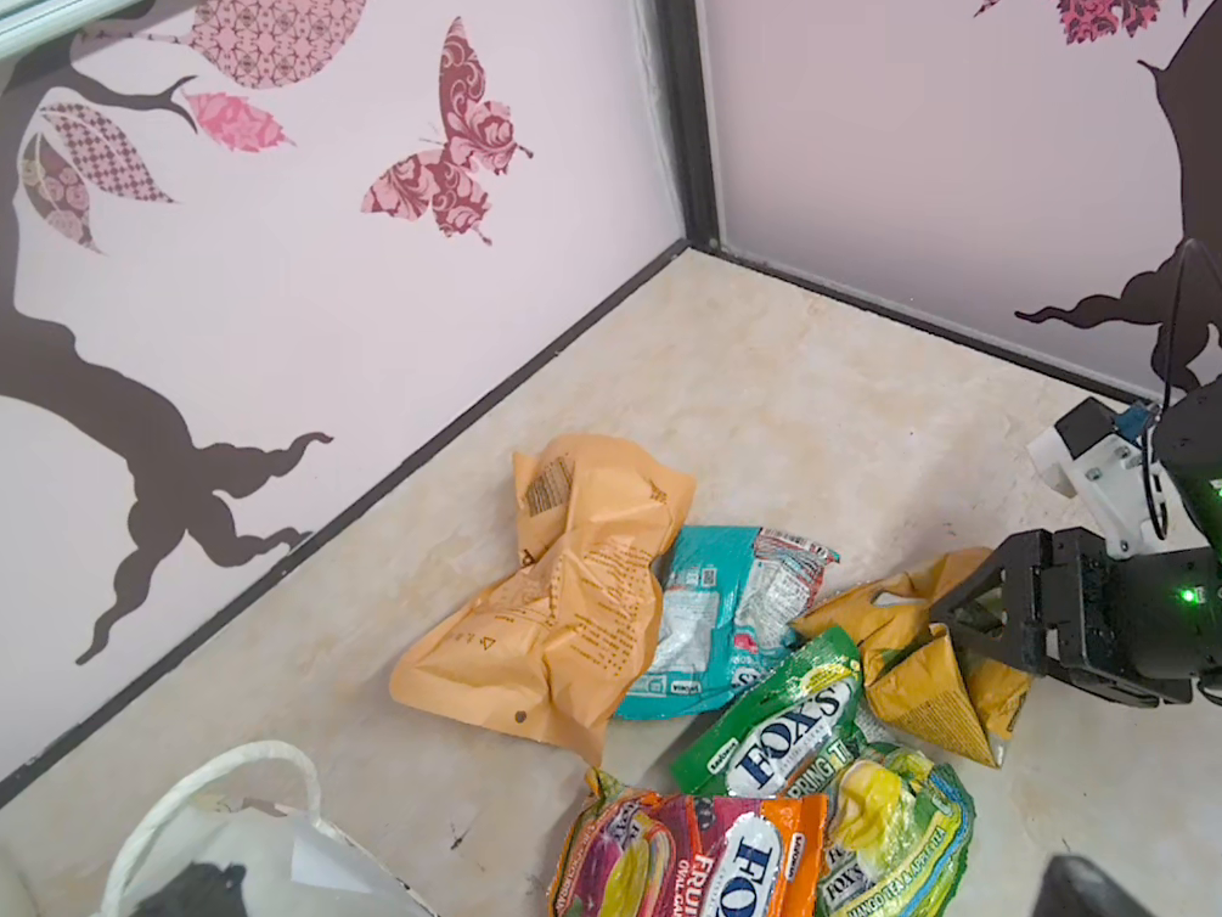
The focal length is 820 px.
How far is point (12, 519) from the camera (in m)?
0.59
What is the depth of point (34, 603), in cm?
61.7
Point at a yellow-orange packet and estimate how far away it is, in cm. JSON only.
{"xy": [681, 904], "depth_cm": 42.7}
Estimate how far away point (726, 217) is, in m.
0.98
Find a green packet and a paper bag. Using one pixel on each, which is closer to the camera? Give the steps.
Green packet: pixel (787, 737), depth ~ 47.4 cm
Paper bag: pixel (528, 667), depth ~ 52.8 cm
Comparison: 47.4 < 52.8
Answer: green packet
